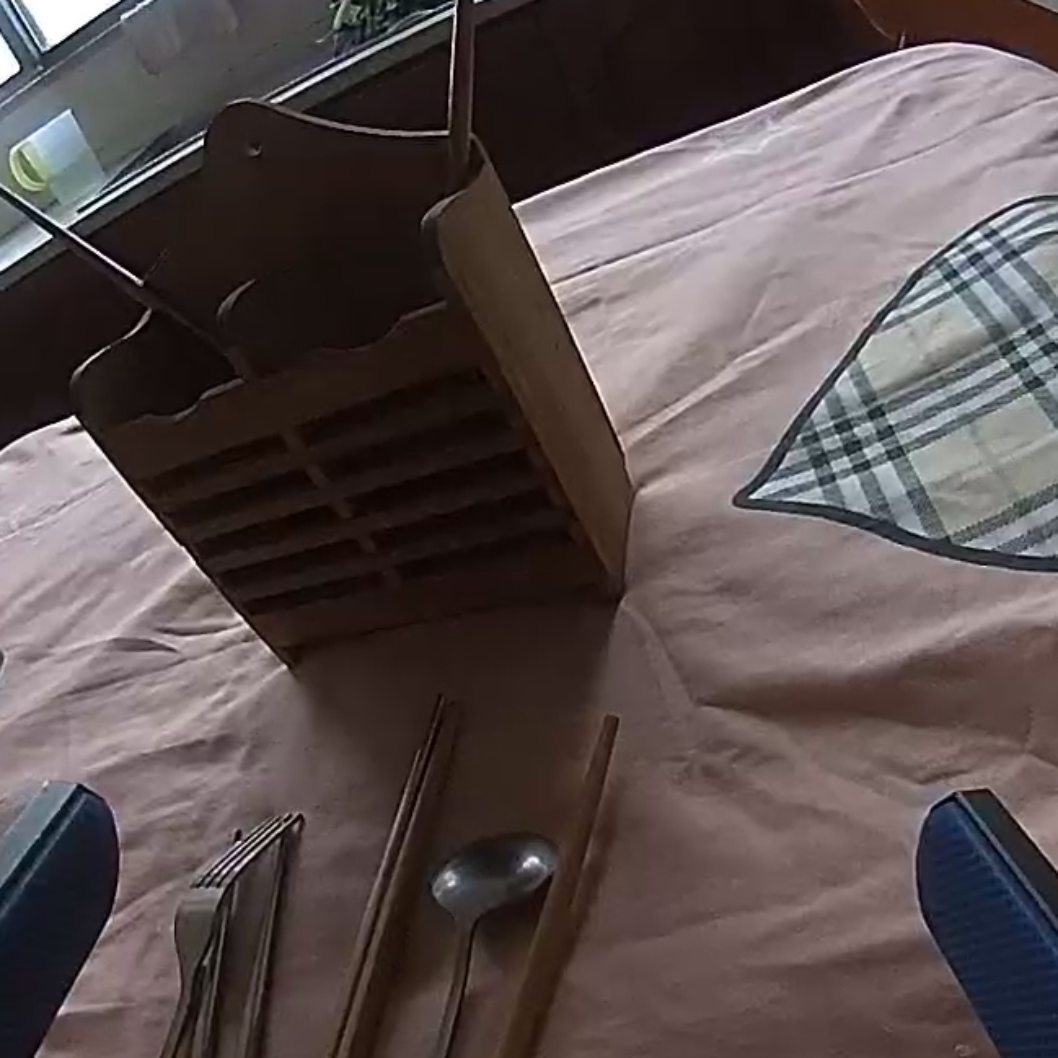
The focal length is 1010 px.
the fork at pixel (196, 915) distance from lens - 293 mm
the wooden holder at pixel (387, 437) observed depth - 302 mm
the wooden holder at pixel (387, 437) real width - 158 mm
